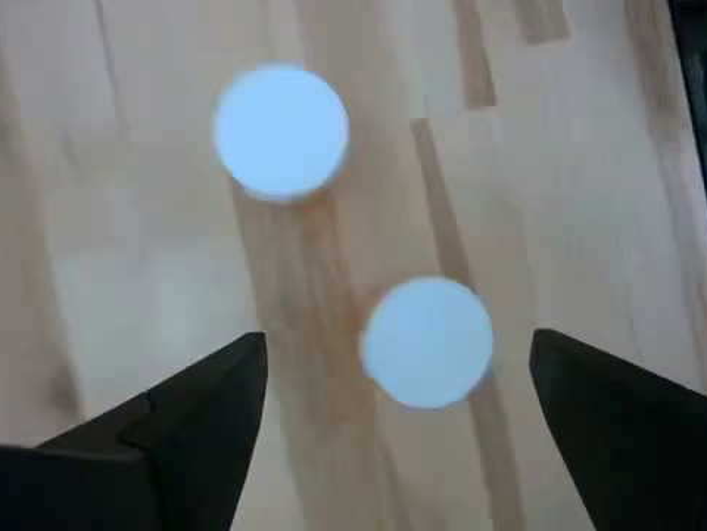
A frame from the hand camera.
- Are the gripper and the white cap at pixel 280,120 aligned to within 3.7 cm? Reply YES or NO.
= NO
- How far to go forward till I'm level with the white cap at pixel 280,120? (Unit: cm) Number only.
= 7.2
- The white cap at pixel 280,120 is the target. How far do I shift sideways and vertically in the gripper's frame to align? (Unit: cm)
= 3.6 to the left; 4.8 up
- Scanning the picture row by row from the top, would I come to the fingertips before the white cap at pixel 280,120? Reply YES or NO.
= NO
